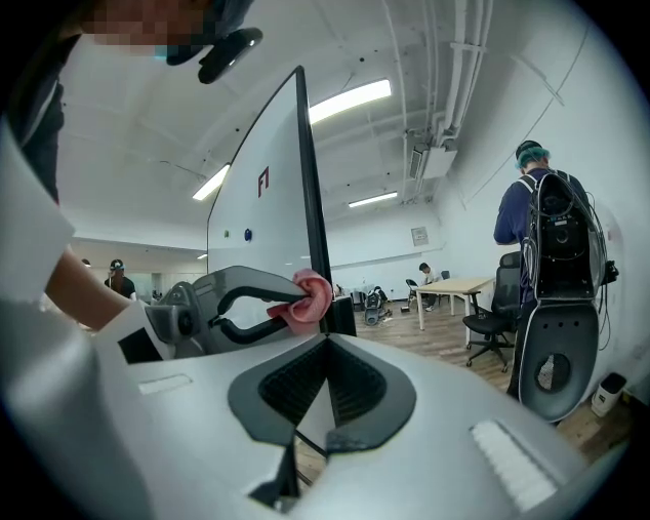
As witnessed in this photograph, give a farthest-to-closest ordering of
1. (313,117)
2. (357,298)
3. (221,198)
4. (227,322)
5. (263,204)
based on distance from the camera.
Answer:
(357,298)
(313,117)
(221,198)
(263,204)
(227,322)

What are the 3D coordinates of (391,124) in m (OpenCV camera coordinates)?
(1.120, -2.319, 2.003)

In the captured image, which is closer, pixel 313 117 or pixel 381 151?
pixel 313 117

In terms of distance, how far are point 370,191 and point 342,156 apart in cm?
159.8

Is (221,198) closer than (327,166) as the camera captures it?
Yes

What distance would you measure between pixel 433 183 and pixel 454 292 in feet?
10.82

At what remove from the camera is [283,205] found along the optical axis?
23.6 centimetres

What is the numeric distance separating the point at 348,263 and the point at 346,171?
9.932ft

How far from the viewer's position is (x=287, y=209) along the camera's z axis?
0.23 m

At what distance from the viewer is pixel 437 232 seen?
410.3 cm

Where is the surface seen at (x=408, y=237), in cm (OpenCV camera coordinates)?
(264.4, -71.1, 450.8)

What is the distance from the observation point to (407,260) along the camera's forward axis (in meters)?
4.55

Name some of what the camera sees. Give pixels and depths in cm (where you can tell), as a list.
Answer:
- table (460, 287): 167.2 cm
- backpack (547, 220)
- office chair (491, 316)
- cloth (309, 298): 14.3 cm

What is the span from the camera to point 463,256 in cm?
272.9

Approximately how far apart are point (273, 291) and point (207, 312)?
0.06 meters

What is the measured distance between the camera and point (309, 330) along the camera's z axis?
140 mm

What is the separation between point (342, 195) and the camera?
13.987 feet

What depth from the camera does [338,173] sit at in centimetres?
333.4
